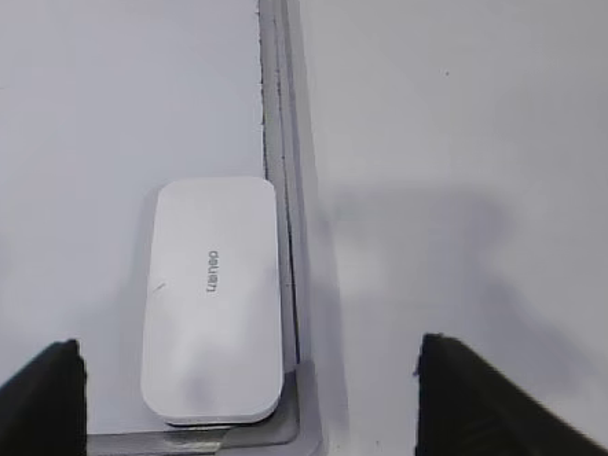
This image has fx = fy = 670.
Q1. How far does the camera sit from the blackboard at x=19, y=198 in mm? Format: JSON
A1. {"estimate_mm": 375}

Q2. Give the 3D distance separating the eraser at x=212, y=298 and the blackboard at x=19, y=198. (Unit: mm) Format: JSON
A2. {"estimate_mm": 146}

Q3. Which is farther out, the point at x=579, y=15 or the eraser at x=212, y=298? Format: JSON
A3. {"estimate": "point at x=579, y=15"}

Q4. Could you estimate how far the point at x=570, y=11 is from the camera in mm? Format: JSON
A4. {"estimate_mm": 493}

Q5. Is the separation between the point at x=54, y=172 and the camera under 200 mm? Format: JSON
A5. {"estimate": false}

